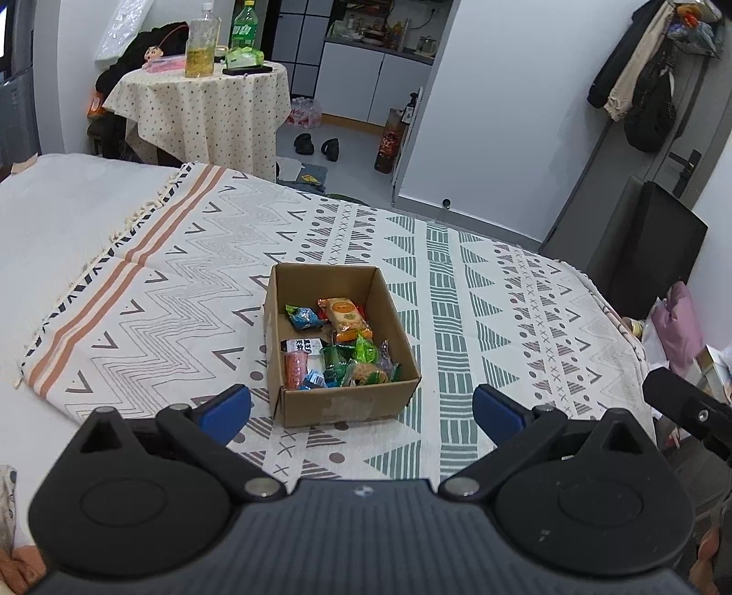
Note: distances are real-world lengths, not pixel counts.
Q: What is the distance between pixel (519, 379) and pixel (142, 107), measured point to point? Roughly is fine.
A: Roughly 109 cm.
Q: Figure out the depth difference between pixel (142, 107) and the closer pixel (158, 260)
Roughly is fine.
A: Roughly 12 cm.
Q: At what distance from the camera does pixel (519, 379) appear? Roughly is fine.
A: Roughly 52 cm from the viewpoint.
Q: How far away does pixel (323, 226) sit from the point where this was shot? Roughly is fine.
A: Pixel (323, 226) sits about 72 cm away.
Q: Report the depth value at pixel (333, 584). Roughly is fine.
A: The camera is 4 cm from pixel (333, 584).
